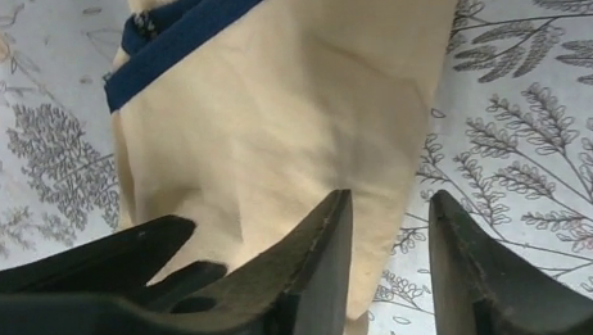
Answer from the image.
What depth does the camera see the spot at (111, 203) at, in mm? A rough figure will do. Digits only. 240
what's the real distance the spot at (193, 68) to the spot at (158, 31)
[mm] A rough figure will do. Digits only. 14
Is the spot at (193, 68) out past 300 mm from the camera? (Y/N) N.
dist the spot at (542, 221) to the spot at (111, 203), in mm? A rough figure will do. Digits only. 168
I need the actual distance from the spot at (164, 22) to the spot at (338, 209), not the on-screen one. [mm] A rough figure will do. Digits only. 70
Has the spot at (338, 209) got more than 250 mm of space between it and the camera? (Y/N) N.
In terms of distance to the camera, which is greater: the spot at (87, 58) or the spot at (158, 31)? spot at (87, 58)
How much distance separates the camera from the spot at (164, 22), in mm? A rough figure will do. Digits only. 154
